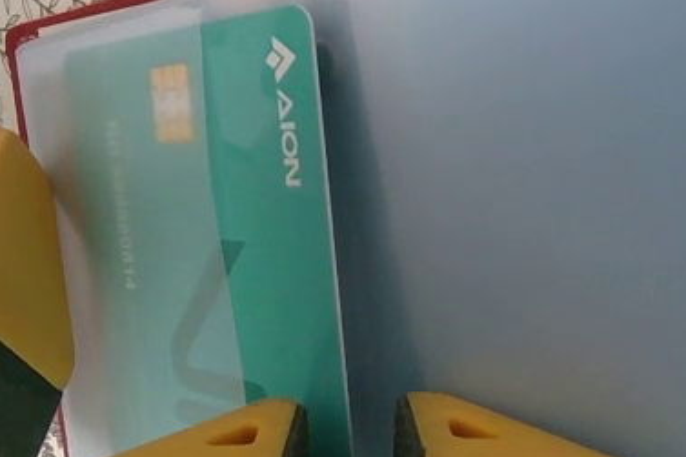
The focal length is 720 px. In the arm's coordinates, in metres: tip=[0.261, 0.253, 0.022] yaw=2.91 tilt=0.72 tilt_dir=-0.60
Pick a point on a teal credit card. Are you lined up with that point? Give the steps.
Teal credit card: at (204, 210)
Spot straight below the gripper: (362, 426)
Offset right in the image ≈ -0.029 m
Offset up in the image ≈ 0.025 m
Image right, in the arm's axes = (cos(yaw), sin(yaw)) = (cos(2.91), sin(2.91)) = (-0.973, 0.230)
Image up, in the arm's axes = (-sin(yaw), cos(yaw)) = (-0.230, -0.973)
Move = offset right × image right + offset up × image up = -0.029 × (-0.973, 0.230) + 0.025 × (-0.230, -0.973) = (0.022, -0.031) m
New position = tip + move = (0.261, 0.253) + (0.022, -0.031) = (0.283, 0.222) m
Distance to move = √(0.022² + (-0.031)²) = 0.038 m
Lined up (within 0.02 m)? 0.038 ≥ 0.02, so no
